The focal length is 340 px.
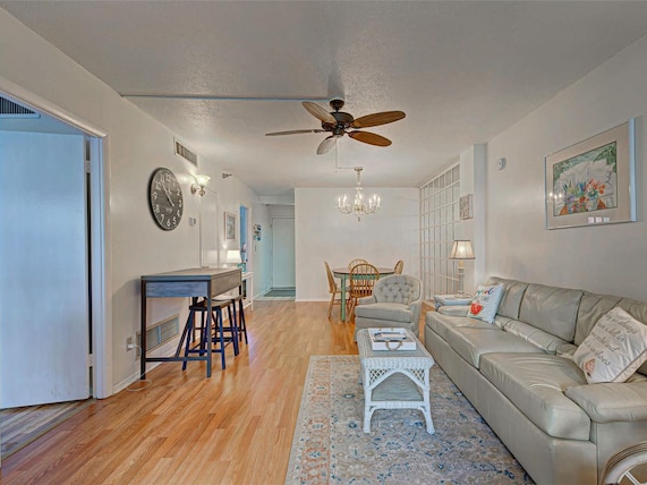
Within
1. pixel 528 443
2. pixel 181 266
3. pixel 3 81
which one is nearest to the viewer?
pixel 528 443

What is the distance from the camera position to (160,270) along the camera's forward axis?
3.65 metres

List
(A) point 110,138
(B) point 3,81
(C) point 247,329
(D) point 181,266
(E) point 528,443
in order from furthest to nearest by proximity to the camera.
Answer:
(C) point 247,329 → (D) point 181,266 → (A) point 110,138 → (B) point 3,81 → (E) point 528,443

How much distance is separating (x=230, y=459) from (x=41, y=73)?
2.64 m

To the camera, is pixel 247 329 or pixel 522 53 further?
pixel 247 329

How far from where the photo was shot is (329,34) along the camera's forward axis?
6.81ft

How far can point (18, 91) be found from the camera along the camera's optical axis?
81.4 inches

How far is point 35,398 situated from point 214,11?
3066 millimetres

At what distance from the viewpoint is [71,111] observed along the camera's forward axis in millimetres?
2493

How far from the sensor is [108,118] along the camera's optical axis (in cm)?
288

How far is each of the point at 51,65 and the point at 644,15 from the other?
11.9 ft

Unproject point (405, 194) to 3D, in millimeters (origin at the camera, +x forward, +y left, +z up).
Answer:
(7576, -1840, 1080)

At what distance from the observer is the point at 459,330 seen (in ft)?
9.54

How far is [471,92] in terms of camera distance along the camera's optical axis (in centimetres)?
285

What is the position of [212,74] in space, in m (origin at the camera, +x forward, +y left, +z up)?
(2.59, 0.83, 1.26)

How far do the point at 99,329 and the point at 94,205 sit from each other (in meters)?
0.99

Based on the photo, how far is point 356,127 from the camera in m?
2.87

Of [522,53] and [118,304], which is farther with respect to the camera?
[118,304]

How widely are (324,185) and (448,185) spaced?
2621 mm

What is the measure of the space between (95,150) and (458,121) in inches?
133

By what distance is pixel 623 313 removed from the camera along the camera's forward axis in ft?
6.06

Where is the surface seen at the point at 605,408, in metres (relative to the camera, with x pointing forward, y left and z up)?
(1.45, -1.24, -0.73)
